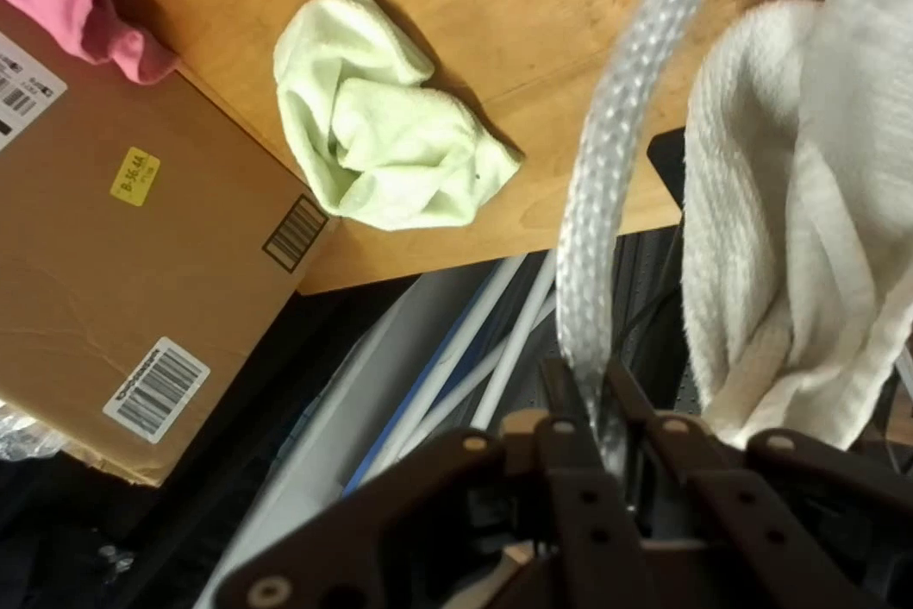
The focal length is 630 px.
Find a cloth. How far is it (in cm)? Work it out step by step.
Position in the image: (403, 162)
Endpoints: (282, 35), (462, 225)
Size in the image = √((462 - 282)² + (225 - 35)²) = 262 px
Actual size ≈ 19.0 cm
Depth = focal length · actual size / size in the image = 630 · 19.0 / 262 = 45.7 cm
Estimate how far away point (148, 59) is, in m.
0.521
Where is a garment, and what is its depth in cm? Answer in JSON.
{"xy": [96, 37], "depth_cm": 47.6}
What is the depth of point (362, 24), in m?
0.417
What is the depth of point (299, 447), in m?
1.108
